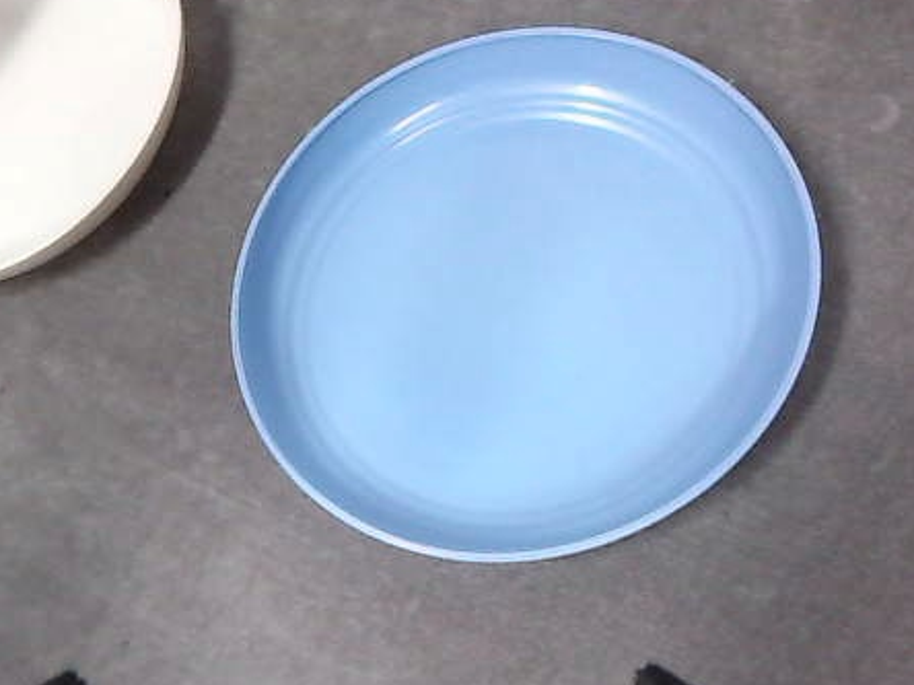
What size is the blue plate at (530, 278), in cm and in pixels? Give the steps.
Real size ≈ 19.9 cm
Edges: (233, 295), (818, 295)
Apparent size = 818 - 233 = 585 px
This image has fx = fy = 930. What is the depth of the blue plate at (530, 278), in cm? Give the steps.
Distance from the camera = focal length * real size / apparent size = 930 * 19.9 / 585 = 31.6 cm
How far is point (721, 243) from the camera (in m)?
0.321
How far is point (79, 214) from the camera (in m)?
0.368
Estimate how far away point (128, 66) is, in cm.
40.6
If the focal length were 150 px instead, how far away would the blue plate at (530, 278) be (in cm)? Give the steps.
Distance from the camera = focal length * real size / apparent size = 150 * 19.9 / 585 = 5.1 cm
